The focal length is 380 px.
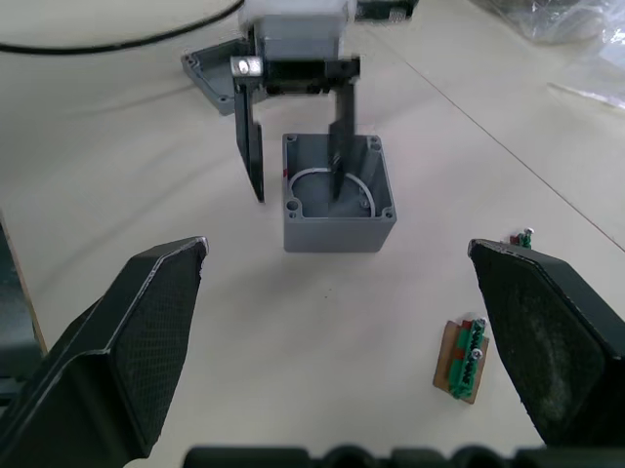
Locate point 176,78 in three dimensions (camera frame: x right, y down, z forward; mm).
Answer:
(-129, -144, 359)

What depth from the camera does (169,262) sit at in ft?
0.262

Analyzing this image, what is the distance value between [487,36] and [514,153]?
0.190m

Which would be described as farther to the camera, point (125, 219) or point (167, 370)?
point (125, 219)

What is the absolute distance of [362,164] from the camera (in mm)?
268

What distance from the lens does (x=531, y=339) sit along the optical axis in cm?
7.5

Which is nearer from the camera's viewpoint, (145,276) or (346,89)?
(145,276)

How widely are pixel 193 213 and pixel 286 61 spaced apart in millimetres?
134

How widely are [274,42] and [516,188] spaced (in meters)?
0.230

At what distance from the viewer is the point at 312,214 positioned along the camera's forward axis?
0.253 meters

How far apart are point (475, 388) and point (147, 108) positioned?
0.334m

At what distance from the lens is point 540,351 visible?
0.236 feet

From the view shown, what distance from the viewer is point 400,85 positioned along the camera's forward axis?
0.379 m

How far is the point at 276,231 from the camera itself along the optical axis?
0.277 metres

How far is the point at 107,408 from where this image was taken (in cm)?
6.2

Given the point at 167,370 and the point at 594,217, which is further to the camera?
the point at 594,217

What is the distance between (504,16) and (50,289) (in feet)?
1.805

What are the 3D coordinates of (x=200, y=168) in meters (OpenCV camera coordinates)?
(-0.089, -0.049, 0.303)

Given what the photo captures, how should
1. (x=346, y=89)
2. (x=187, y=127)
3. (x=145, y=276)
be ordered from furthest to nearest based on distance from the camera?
(x=187, y=127) > (x=346, y=89) > (x=145, y=276)

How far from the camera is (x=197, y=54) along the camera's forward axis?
0.356 m

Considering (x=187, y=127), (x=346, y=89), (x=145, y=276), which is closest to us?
(x=145, y=276)

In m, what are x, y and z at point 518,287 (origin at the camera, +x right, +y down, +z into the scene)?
(0.044, 0.012, 0.081)

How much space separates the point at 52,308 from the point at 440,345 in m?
0.246
